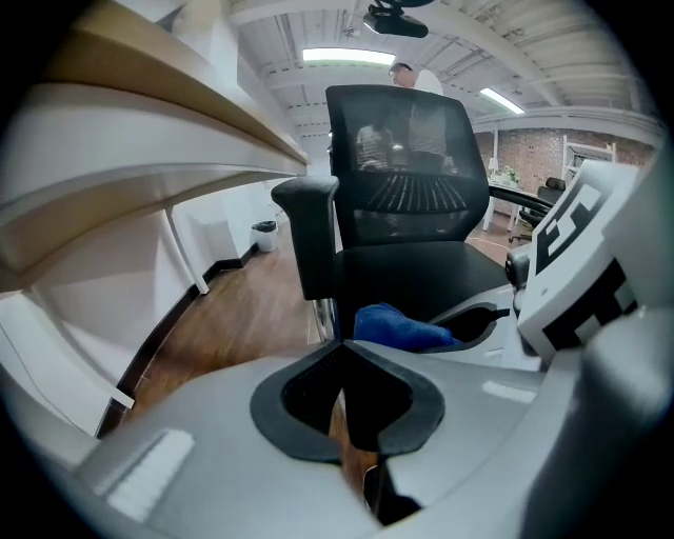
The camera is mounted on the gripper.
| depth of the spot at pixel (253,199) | 160.0 centimetres |
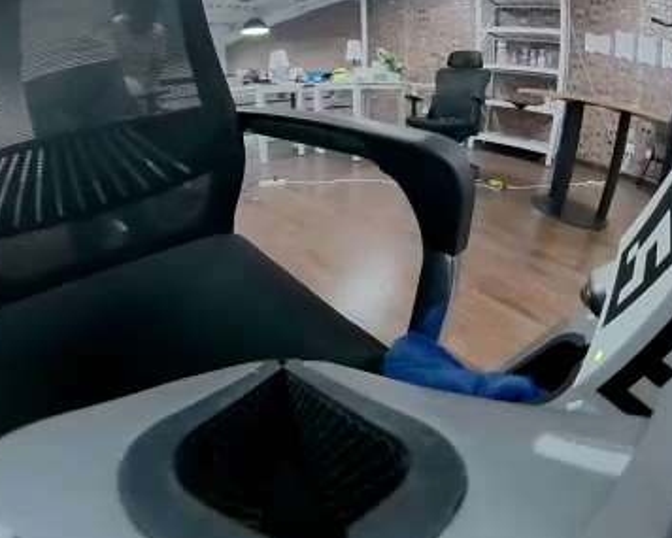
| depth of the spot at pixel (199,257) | 41.5 centimetres |
